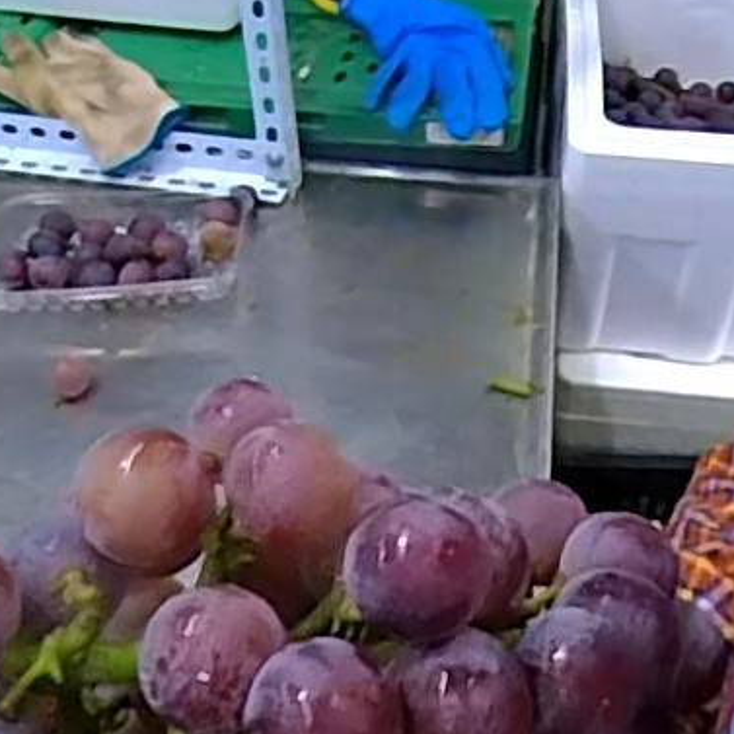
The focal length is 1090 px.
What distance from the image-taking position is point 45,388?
26.89 inches

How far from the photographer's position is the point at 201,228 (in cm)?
74.8

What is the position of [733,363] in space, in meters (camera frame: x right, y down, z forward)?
(0.296, -0.004, 0.895)

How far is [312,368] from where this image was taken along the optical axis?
688 mm

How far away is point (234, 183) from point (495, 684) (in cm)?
66.9

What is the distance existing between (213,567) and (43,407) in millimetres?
485

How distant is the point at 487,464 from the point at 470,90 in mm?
302

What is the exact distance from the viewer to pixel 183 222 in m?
0.759

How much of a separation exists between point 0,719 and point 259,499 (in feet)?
0.189

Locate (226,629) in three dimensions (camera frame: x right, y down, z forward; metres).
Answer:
(-0.024, 0.046, 0.193)

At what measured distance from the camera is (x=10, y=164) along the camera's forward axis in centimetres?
84.2

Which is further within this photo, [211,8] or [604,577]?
[211,8]

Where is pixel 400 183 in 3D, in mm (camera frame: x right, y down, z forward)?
(25, -139, 822)

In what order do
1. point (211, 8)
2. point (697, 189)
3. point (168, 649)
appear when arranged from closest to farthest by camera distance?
point (168, 649)
point (697, 189)
point (211, 8)

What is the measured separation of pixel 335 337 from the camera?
0.707 m

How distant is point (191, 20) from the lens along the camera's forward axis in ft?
2.897

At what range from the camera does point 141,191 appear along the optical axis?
0.811 metres

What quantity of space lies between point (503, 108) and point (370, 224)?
126 mm

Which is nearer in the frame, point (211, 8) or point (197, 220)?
point (197, 220)

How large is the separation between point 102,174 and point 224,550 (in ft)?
2.150

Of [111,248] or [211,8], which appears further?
[211,8]

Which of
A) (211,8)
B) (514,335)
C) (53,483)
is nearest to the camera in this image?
(53,483)

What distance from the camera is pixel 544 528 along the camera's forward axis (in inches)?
10.18
